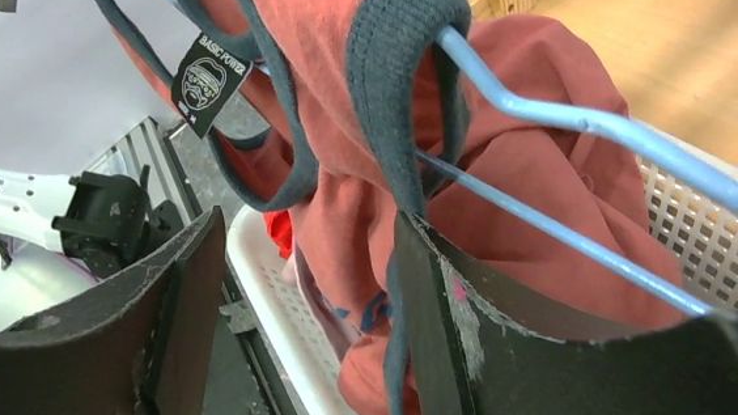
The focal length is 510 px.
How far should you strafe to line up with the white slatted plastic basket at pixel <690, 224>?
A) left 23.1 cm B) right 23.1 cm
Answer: B
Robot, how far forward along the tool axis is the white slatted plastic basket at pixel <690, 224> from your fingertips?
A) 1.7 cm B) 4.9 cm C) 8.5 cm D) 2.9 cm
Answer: C
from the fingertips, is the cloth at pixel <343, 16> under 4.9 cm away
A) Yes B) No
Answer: B
